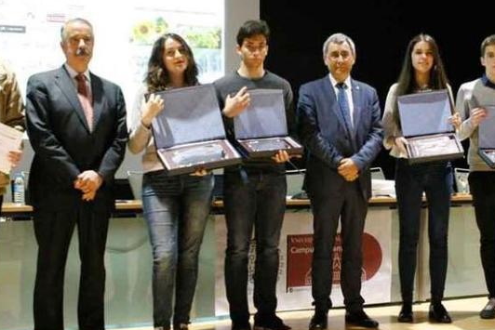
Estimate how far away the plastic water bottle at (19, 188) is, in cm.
452.3
